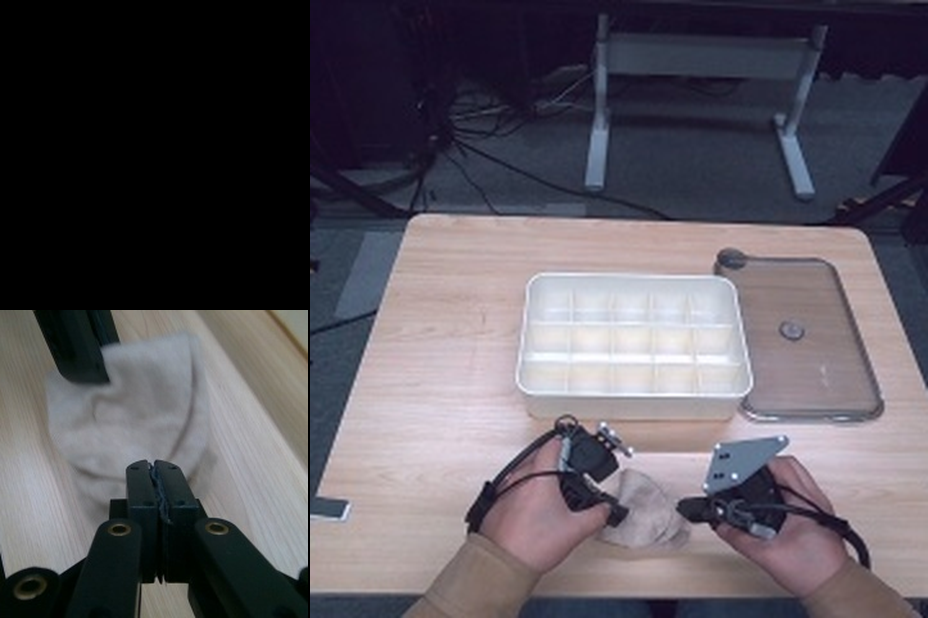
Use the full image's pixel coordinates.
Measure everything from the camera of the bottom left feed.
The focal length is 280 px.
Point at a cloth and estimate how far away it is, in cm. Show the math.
Position in the image: (139, 426)
Edge pixels: (57, 447), (206, 390)
Span in pixels = sqrt((206 - 57)^2 + (447 - 390)^2) = 160 px
True span ≈ 9.5 cm
Distance = focal length * true span / span in pixels = 280 * 9.5 / 160 = 16.6 cm
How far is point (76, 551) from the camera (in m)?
0.15
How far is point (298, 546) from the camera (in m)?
0.14
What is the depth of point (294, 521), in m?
0.14
